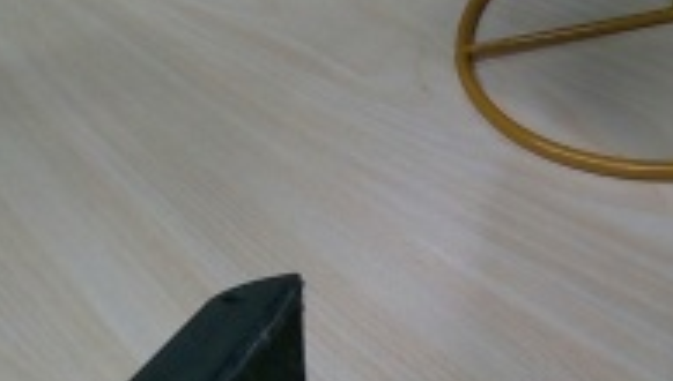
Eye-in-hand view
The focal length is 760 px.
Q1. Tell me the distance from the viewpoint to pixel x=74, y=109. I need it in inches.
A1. about 13.2 in

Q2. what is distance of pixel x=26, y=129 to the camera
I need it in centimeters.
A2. about 33.7 cm

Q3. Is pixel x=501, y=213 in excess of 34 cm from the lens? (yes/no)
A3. no

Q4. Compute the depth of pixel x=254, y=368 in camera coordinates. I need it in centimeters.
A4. about 8.2 cm

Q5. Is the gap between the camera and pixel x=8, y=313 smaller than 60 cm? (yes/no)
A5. yes

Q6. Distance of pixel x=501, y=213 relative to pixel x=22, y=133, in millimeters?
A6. about 209 mm

